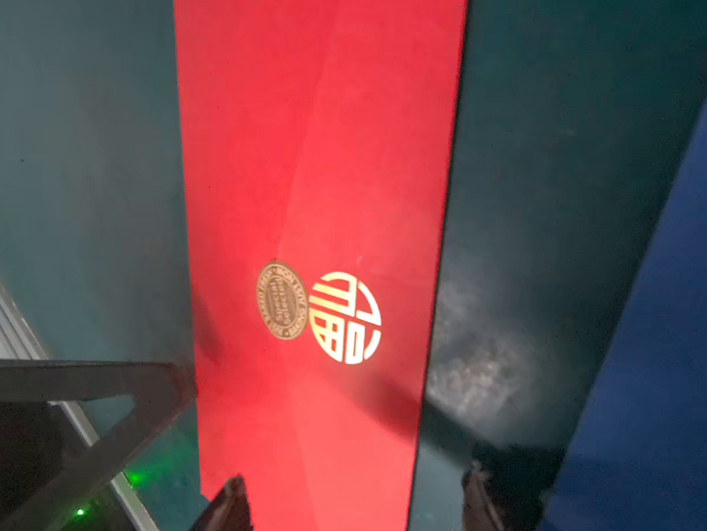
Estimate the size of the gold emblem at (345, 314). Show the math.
Actual size ≈ 2.5 cm
Edges: (345, 273), (345, 362)
Size in pixels = 362 - 273 = 89 px
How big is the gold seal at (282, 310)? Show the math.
Actual size ≈ 2.4 cm
Edges: (282, 263), (282, 339)
Size in pixels = 339 - 263 = 76 px
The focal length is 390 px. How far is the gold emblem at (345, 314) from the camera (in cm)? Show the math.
Depth = focal length · actual size / size in pixels = 390 · 2.5 / 89 = 11.0 cm
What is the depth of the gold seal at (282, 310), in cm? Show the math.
Depth = focal length · actual size / size in pixels = 390 · 2.4 / 76 = 12.3 cm
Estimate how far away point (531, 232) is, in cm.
7.9
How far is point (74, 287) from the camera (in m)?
0.250
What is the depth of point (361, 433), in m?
0.117
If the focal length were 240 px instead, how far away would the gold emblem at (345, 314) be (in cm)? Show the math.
Depth = focal length · actual size / size in pixels = 240 · 2.5 / 89 = 6.7 cm
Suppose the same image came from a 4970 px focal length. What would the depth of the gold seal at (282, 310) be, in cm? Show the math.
Depth = focal length · actual size / size in pixels = 4970 · 2.4 / 76 = 156.9 cm
